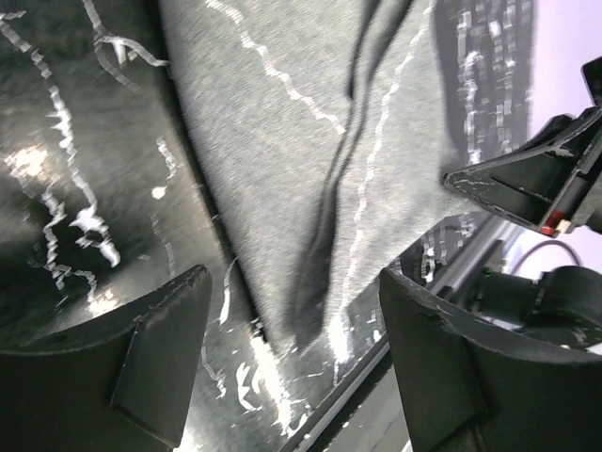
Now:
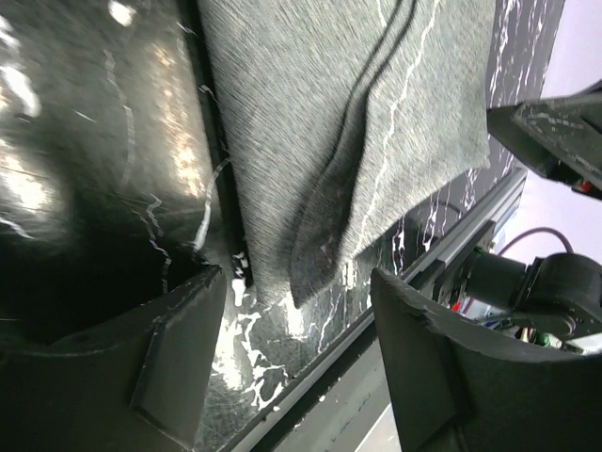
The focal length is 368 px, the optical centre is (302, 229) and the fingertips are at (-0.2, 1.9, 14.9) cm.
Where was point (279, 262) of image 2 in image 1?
[284, 322]
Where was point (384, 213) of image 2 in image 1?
[364, 271]
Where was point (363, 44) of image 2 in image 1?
[328, 150]
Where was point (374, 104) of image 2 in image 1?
[343, 190]
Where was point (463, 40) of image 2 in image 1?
[417, 118]
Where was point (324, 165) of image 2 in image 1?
[310, 243]
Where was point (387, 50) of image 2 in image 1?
[348, 149]
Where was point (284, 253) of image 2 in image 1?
[287, 315]
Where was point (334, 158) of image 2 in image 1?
[317, 237]
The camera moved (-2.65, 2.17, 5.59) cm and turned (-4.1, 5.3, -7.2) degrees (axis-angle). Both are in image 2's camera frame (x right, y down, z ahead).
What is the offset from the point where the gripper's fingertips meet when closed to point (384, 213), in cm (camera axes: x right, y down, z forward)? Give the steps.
In image 1: (364, 271)
Lens distortion: small
Corrected for the turn = (364, 271) rotated by (4.1, -5.3, 7.2) degrees = (325, 249)
Disparity in x = 325 - 384 = -59 px
Pixels from centre = 325 - 302 = 23 px
Depth = (focal length · move right - pixels from centre · move ahead) / disparity = (368 · (-2.65) - 23 · 5.59) / (-59) = (-975.2 - 128.57) / (-59) = -1103.77 / (-59) = 18.7 cm
Right of the camera = (x - centre x) · depth / focal length = (384 - 302) · 18.7 / 368 = 4.2 cm
Down from the camera = (y - centre y) · depth / focal length = (213 - 229) · 18.7 / 368 = -0.8 cm
Offset = (right, down, depth) - fingertips = (4.2, -0.8, 18.7) - (-0.2, 1.9, 14.9) = (4.4, -2.7, 3.8) cm
If I closed now, would that point be between the fingertips? no
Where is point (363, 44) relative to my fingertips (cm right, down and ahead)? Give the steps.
In image 1: (328, 150)
Lens distortion: small
Corrected for the turn = (328, 150) rotated by (4.1, -5.3, 7.2) degrees = (306, 124)
Disparity in y = 124 - 44 = 80 px
Pixels from centre = 124 - 229 = -105 px
Depth = (focal length · move down - pixels from centre · move ahead) / disparity = (368 · 2.17 - (-105) · 5.59) / 80 = (798.56 - (-586.95)) / 80 = 1385.51 / 80 = 17.3 cm
Right of the camera = (x - centre x) · depth / focal length = (363 - 302) · 17.3 / 368 = 2.9 cm
Down from the camera = (y - centre y) · depth / focal length = (44 - 229) · 17.3 / 368 = -8.7 cm
Offset = (right, down, depth) - fingertips = (2.9, -8.7, 17.3) - (-0.2, 1.9, 14.9) = (3.1, -10.6, 2.4) cm
If I closed now, would that point be between the fingertips? no
